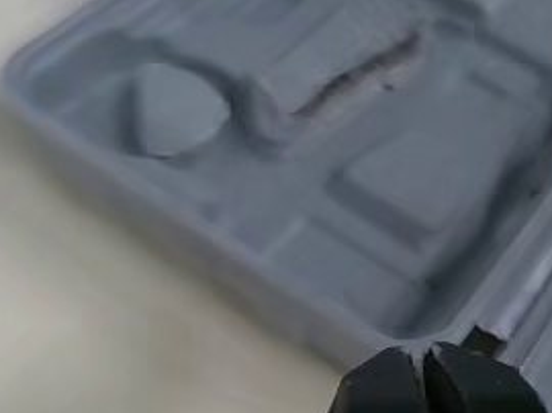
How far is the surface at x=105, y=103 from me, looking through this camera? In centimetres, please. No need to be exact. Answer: 20 centimetres
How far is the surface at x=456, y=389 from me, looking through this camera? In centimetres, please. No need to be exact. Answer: 8 centimetres
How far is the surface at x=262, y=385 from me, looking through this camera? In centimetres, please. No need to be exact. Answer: 17 centimetres
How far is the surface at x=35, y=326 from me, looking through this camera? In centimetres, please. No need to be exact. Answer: 18 centimetres
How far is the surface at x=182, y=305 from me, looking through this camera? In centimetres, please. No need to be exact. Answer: 18 centimetres
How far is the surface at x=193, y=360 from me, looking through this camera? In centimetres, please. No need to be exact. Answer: 17 centimetres
